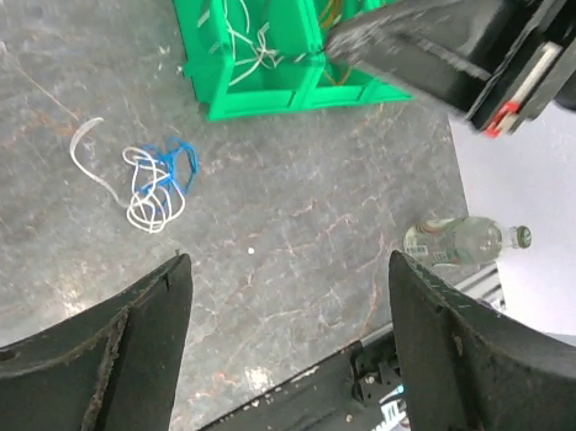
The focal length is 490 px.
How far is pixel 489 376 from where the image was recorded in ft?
0.247

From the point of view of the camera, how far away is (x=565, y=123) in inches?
28.85

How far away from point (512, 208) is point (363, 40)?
2.283 feet

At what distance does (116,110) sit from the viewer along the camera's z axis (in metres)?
0.446

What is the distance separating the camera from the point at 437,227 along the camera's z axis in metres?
0.663

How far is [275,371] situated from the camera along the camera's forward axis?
531 millimetres

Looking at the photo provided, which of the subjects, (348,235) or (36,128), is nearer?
(36,128)

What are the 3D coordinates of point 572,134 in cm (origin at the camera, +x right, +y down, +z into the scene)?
(43.8, -12.4, 72.7)

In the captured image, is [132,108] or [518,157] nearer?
[132,108]

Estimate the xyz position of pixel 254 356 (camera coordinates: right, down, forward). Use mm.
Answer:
(-35, 149, 516)

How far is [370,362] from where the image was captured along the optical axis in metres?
0.612

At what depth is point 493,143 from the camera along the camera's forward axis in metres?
0.819

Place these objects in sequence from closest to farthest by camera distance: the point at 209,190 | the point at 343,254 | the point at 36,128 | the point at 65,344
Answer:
the point at 65,344, the point at 36,128, the point at 209,190, the point at 343,254

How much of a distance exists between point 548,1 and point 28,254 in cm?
38.9

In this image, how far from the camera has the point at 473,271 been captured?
81.6 cm

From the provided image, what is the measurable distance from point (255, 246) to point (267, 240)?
16 millimetres

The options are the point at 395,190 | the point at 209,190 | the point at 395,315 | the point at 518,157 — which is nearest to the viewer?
the point at 395,315

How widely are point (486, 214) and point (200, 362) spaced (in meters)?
0.598

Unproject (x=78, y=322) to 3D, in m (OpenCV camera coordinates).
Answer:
(-0.042, 0.021, 0.097)

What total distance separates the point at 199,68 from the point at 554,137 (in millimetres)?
576

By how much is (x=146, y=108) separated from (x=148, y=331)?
0.395 meters

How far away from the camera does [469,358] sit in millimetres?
84

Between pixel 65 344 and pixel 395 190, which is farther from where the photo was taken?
pixel 395 190
